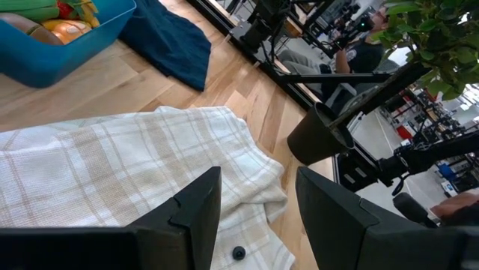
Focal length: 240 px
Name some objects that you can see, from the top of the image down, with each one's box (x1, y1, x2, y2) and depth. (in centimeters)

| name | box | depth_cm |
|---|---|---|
| blue plastic bin | [0, 0, 136, 88] | 22.3 |
| dark blue cloth | [120, 0, 211, 91] | 45.8 |
| green potted plant | [288, 0, 479, 164] | 34.7 |
| red toy vegetable | [57, 0, 79, 20] | 30.2 |
| orange toy vegetable | [42, 20, 91, 44] | 28.2 |
| black plant pot | [287, 103, 354, 165] | 49.2 |
| white plaid cloth | [0, 106, 294, 270] | 22.8 |
| black round button | [232, 246, 245, 260] | 28.5 |

